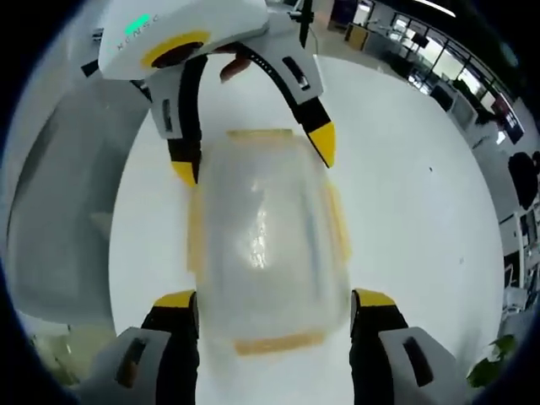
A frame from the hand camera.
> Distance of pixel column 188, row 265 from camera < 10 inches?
yes
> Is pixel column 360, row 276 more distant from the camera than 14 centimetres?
yes
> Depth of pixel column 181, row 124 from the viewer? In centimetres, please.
approximately 11.3 centimetres
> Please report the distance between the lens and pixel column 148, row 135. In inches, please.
approximately 9.5 inches
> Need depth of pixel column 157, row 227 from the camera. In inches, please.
approximately 7.3 inches
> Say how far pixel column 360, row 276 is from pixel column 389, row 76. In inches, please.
approximately 31.4 inches
